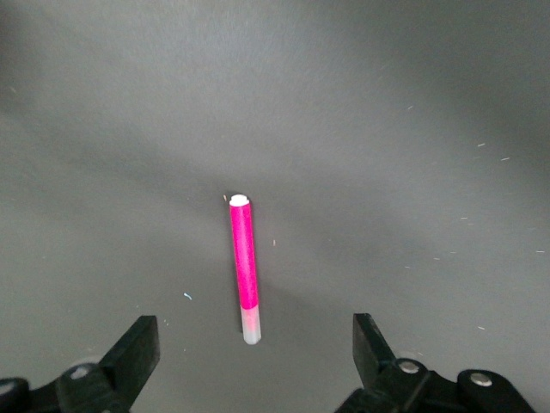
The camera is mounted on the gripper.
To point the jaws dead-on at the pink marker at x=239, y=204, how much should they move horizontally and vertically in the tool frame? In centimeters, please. left 2.0 cm, then up 5.8 cm
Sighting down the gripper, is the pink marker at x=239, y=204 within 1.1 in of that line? no
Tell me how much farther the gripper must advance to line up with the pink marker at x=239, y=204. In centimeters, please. around 10.0 cm
